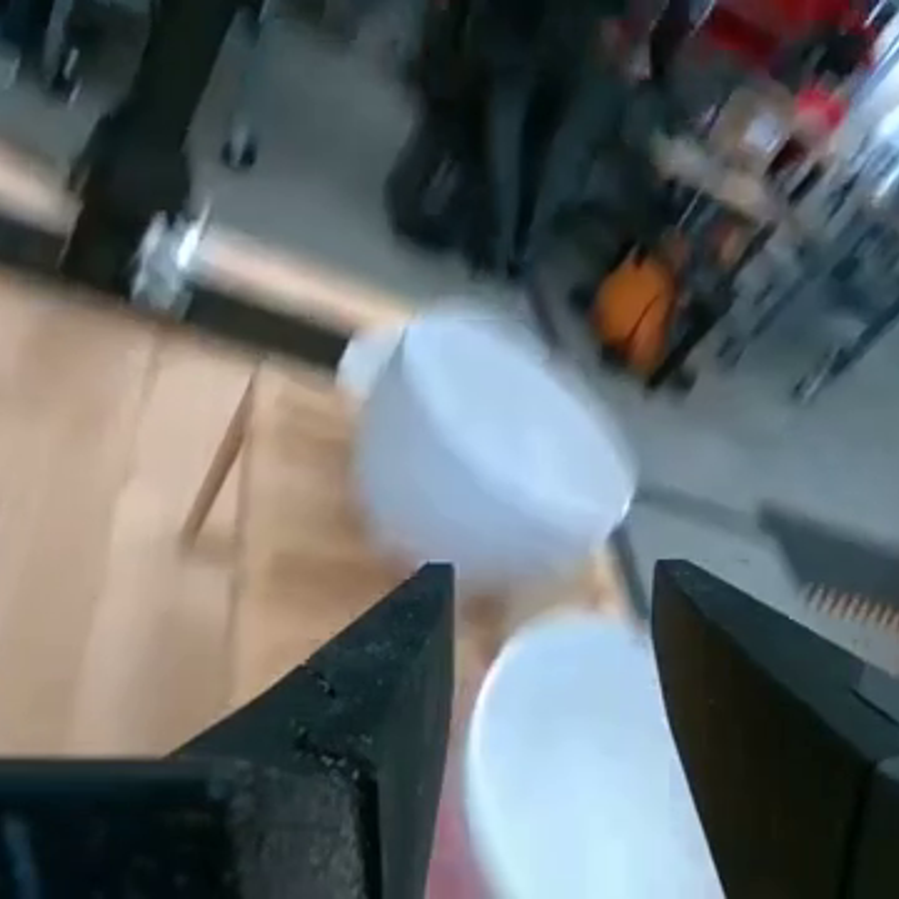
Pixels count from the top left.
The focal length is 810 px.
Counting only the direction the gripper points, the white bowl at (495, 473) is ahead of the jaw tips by 24.7 cm.
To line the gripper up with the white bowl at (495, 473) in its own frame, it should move 0.1 cm left and 8.2 cm down.
